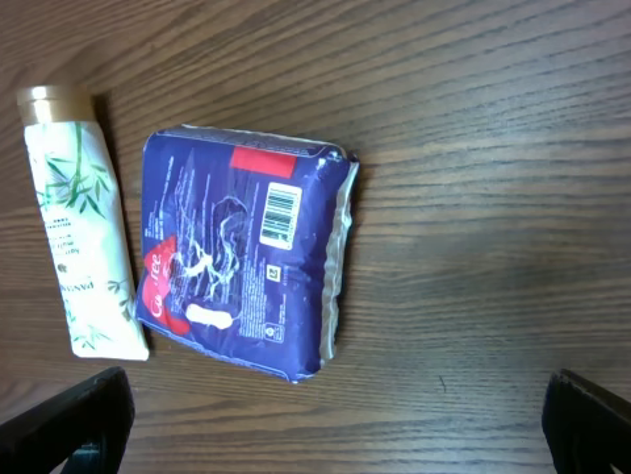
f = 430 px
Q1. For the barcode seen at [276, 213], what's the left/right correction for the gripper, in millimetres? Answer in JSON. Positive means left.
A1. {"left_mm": 32}

